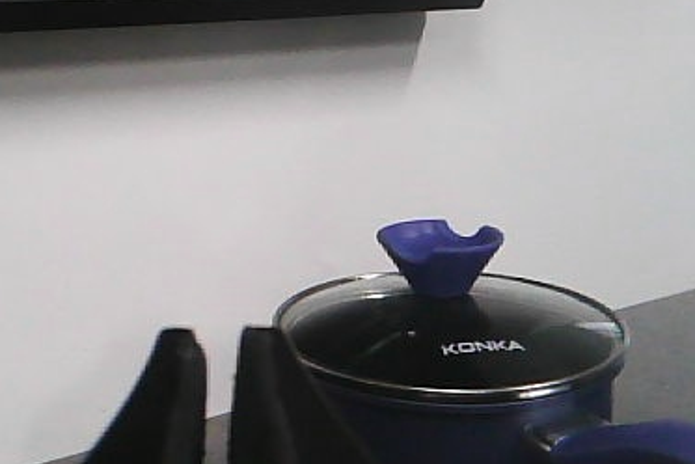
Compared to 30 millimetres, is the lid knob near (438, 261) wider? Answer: yes
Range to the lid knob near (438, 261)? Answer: approx. 444 millimetres
